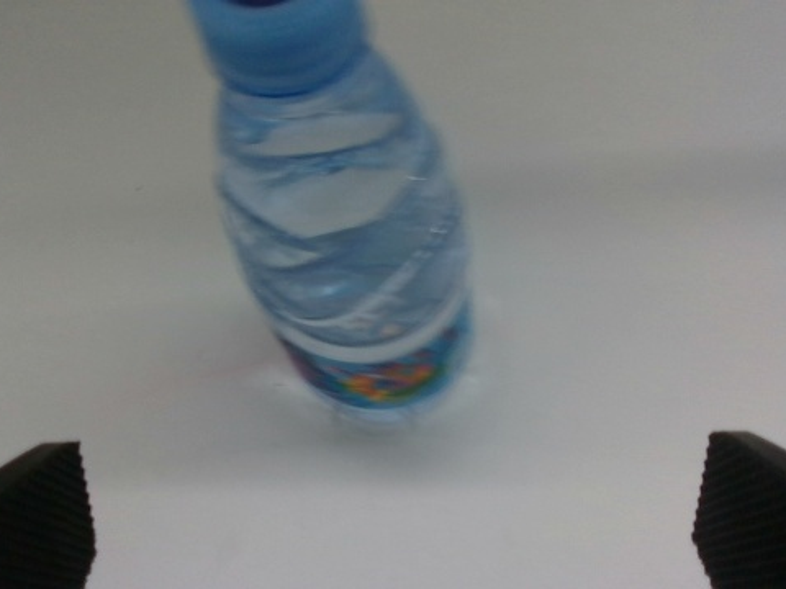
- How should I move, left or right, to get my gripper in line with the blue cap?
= left
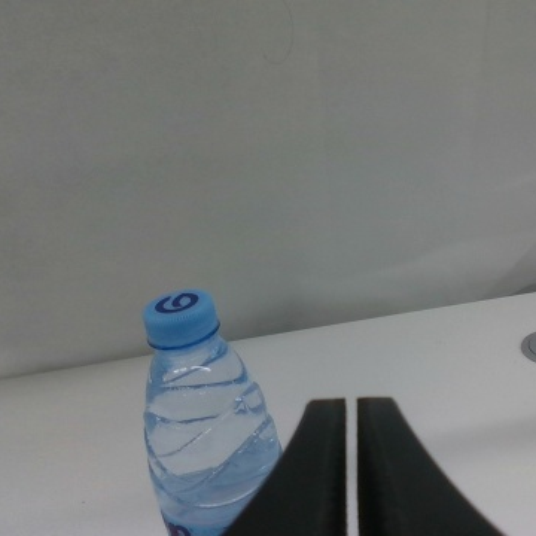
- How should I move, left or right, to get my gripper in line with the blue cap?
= left
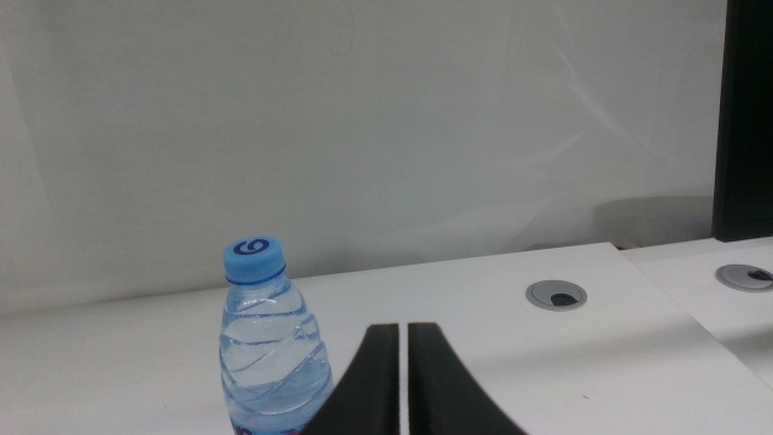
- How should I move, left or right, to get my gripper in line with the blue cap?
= left
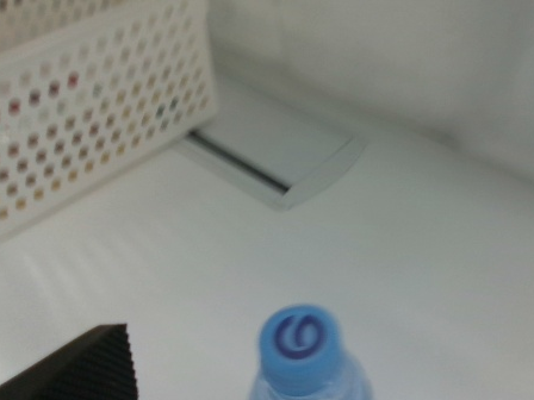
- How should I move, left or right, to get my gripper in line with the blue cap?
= left
